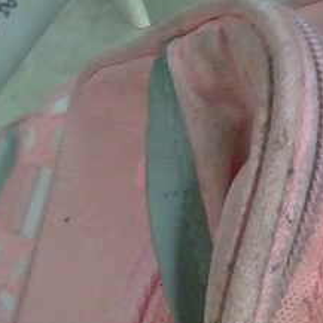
Along the viewing direction, how far away is point (63,21) (millimeters)? Answer: approximately 613 millimetres
Along the viewing direction, how far away is the table at (81,37) (millimeters)? Answer: approximately 588 millimetres
Along the viewing direction, how far away is point (292,223) (millimeters)? Answer: approximately 78 millimetres
Along the viewing direction, how far away is point (180,311) (millimeters)? Answer: approximately 89 millimetres
Along the viewing direction, how far away is point (303,313) (millimeters)? Answer: approximately 88 millimetres
Along the viewing direction, how far away is point (128,15) (millimeters)? Answer: approximately 577 millimetres
